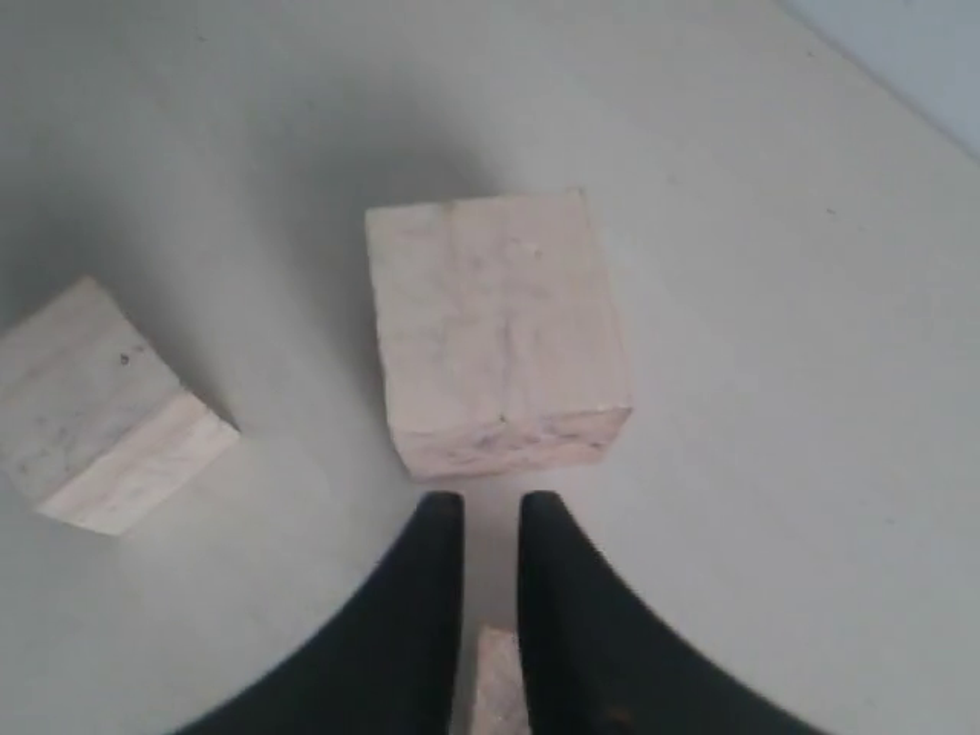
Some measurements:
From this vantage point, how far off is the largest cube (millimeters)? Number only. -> 230
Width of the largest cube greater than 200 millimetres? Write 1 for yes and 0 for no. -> 0
